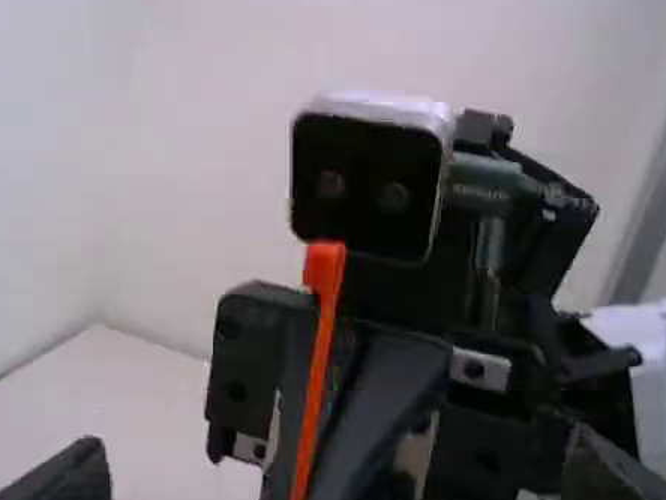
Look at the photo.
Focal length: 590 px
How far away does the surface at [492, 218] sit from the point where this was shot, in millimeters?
181 mm
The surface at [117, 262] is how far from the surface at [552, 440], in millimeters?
864 mm
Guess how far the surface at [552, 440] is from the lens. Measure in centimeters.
24.2 cm
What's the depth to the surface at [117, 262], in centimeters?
97.7 cm
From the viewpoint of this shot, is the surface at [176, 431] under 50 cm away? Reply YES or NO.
NO
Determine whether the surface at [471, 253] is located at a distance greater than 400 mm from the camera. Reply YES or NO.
NO
